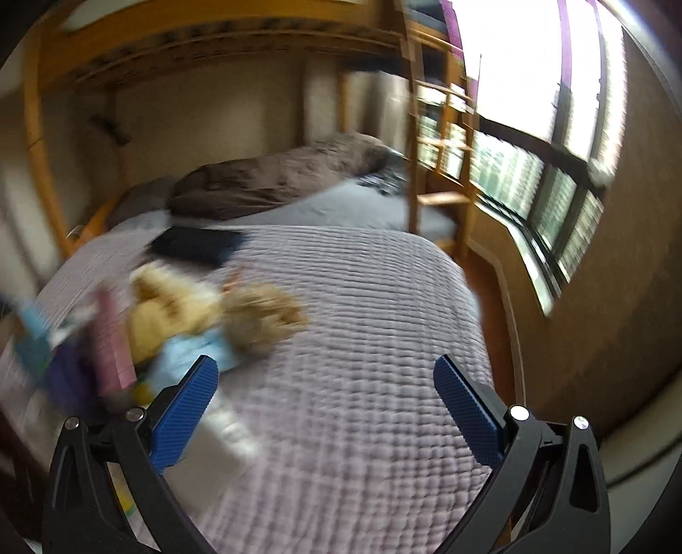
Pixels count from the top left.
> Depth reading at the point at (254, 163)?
6.1 ft
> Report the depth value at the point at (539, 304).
3.4 ft
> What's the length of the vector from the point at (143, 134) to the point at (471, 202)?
8.7 ft
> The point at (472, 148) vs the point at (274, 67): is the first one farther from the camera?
no
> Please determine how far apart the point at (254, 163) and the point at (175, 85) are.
3.7 ft
